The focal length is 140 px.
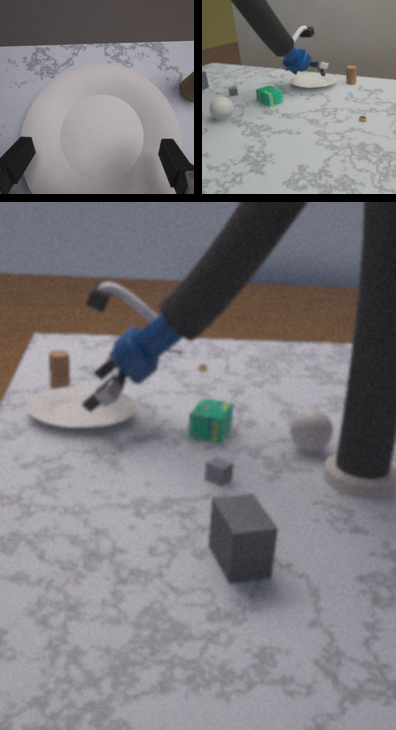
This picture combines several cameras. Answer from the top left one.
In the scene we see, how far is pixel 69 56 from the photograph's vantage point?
19.2cm

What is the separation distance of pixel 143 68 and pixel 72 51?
9.6 cm

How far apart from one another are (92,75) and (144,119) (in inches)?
3.01

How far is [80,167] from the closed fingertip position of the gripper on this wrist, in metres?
0.043

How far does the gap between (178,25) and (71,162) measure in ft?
1.621

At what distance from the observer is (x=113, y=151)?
14.4 cm

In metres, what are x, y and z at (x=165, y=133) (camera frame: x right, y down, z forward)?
(0.070, 0.037, 0.142)

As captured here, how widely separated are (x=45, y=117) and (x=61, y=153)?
0.039 meters

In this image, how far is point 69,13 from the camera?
38.5 cm

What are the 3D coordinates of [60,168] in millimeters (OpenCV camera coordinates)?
(-33, 67, 136)

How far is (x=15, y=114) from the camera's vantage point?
6.46 inches

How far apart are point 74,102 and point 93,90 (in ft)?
0.081

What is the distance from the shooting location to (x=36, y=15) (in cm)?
39.0

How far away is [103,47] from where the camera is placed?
7.74 inches

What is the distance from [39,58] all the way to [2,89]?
56 mm

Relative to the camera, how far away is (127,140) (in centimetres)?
14.8

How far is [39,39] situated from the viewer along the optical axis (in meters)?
0.466

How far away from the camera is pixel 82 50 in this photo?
19.6 centimetres

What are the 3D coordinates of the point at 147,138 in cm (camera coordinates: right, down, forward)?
(5.2, 4.3, 14.6)
